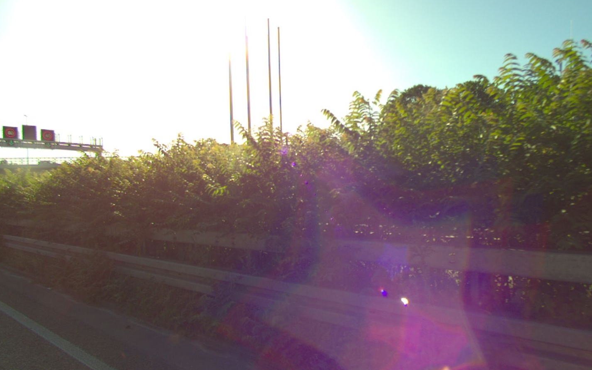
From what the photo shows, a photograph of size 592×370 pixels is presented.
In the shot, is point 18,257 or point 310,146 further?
point 18,257

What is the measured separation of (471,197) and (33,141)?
2195 inches

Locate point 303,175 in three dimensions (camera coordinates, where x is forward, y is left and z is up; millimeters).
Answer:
(4411, -89, 95)

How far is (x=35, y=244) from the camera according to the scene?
884 centimetres

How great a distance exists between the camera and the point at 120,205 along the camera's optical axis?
7051mm

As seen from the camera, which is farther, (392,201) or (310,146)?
(310,146)

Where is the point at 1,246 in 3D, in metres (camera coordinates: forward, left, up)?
(11.46, 7.85, -1.60)

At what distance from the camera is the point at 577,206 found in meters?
2.70

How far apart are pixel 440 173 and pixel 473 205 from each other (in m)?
0.59

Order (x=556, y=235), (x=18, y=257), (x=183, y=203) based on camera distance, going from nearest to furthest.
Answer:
(x=556, y=235), (x=183, y=203), (x=18, y=257)

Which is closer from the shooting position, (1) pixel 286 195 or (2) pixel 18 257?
(1) pixel 286 195

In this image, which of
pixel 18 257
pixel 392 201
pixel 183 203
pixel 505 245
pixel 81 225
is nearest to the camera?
pixel 505 245

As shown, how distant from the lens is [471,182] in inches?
121

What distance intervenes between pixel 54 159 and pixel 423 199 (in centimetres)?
7698

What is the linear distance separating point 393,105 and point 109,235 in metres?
5.47

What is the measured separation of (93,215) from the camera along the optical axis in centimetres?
768

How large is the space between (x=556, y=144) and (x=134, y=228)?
568cm

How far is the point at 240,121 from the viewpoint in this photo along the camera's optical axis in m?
4.48

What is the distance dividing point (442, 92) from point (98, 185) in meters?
6.32

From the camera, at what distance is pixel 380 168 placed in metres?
3.85

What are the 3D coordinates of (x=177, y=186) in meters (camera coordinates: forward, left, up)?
(6.57, 1.83, -0.02)

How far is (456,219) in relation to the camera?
3.25m

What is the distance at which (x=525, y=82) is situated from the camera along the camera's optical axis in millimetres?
3288
